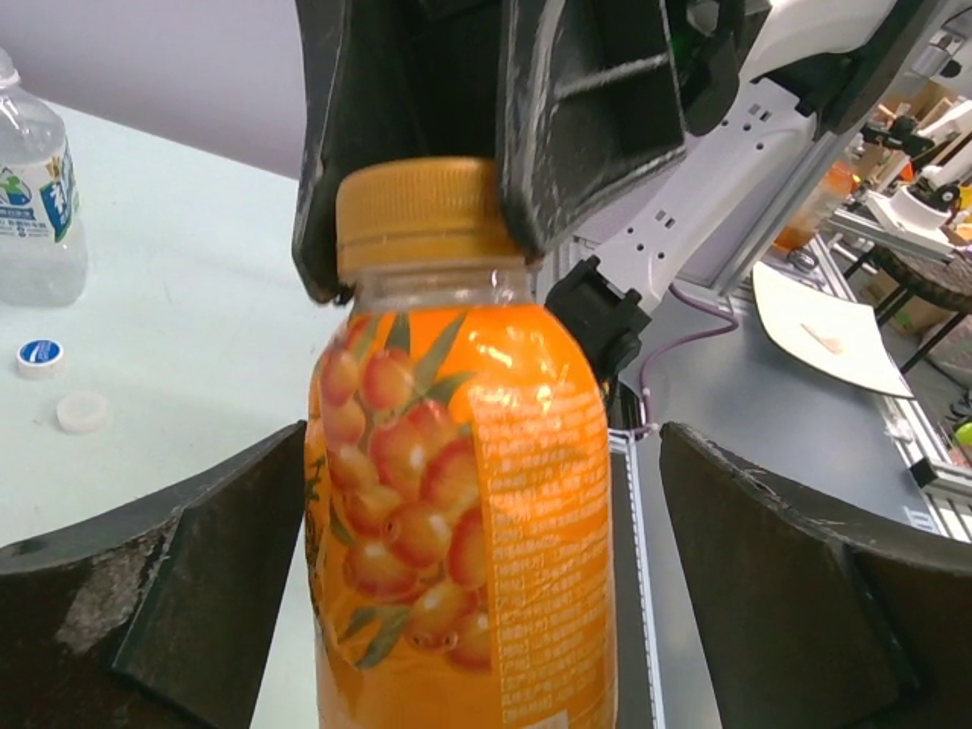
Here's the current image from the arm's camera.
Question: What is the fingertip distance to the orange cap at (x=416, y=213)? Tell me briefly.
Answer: My estimate: 0.065 metres.

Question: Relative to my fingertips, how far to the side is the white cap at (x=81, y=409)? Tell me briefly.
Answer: 0.303 metres to the left or so.

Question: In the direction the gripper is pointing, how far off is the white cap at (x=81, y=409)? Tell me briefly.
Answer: The white cap at (x=81, y=409) is 0.175 metres ahead.

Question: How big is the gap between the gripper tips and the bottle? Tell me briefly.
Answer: The gap is 0.054 metres.

